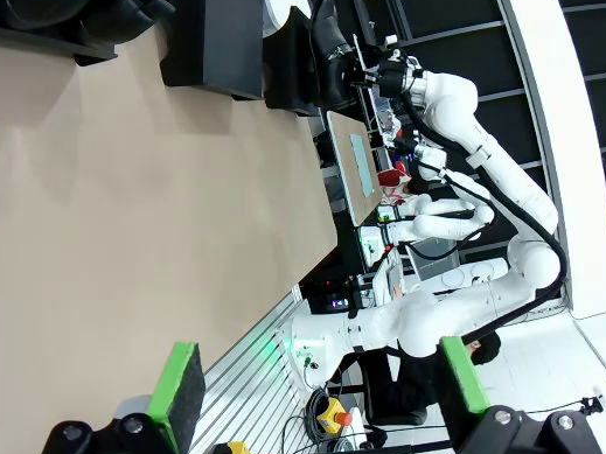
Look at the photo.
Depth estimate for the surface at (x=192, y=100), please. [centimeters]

About 62.0 centimeters.

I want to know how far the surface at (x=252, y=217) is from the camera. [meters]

I'd estimate 0.743 meters.

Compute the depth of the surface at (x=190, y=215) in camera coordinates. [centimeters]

Depth: 56.3 centimeters.

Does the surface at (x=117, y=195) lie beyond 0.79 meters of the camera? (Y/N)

N

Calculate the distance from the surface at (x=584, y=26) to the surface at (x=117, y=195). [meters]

The distance is about 4.693 meters.

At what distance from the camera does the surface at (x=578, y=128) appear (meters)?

The surface at (x=578, y=128) sits about 3.616 meters away.

